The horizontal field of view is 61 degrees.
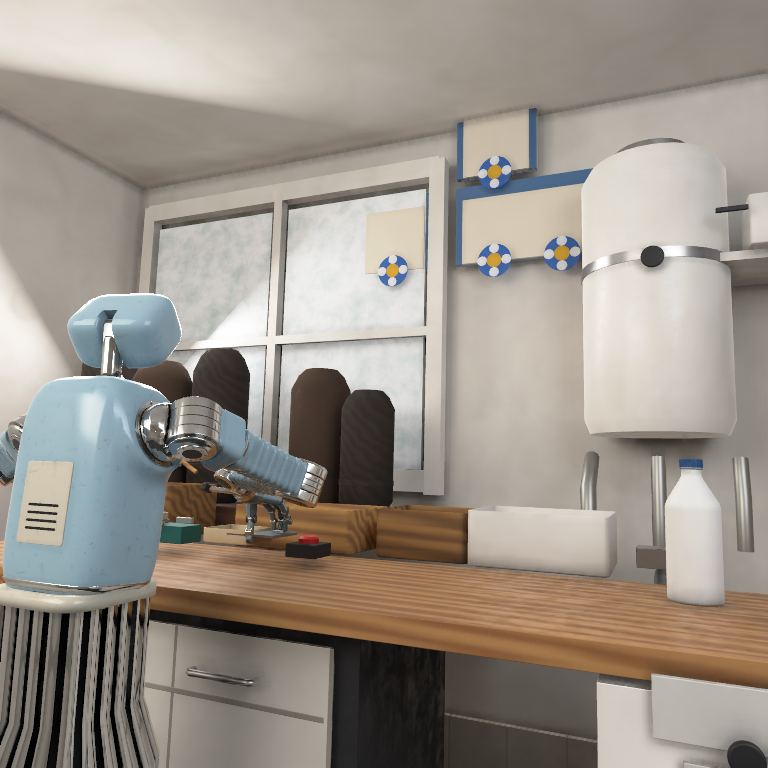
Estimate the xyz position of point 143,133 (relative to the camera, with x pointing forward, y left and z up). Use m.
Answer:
(2.973, 1.107, 1.153)

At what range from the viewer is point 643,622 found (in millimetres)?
1164

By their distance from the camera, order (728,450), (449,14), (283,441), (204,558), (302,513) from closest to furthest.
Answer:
(204,558), (302,513), (449,14), (728,450), (283,441)

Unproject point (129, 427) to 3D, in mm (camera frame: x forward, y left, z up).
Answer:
(1108, 437, -75)

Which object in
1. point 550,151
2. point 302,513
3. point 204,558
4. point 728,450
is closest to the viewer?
point 204,558

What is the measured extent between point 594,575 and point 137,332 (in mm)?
1222

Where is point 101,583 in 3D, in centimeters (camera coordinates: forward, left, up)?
(106.4, 46.5, -32.9)

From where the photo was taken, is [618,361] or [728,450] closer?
[618,361]

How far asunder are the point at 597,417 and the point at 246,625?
132.0 cm

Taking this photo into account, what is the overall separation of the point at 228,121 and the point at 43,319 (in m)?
1.244

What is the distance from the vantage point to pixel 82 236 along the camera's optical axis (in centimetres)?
320.1

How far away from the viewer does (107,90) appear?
2.635m

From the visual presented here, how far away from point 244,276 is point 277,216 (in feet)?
1.087

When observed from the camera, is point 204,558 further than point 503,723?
No

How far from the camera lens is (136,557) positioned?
1.125 m

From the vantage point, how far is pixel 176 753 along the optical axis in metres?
1.413

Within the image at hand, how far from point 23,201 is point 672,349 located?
276.9 cm

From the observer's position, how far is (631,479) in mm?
2409

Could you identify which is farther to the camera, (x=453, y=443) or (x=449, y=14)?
(x=453, y=443)

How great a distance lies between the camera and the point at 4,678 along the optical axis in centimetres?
105.3

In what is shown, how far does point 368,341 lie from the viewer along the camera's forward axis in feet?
9.314

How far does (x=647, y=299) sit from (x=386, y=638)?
1418mm

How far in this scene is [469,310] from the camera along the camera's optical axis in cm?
274.7
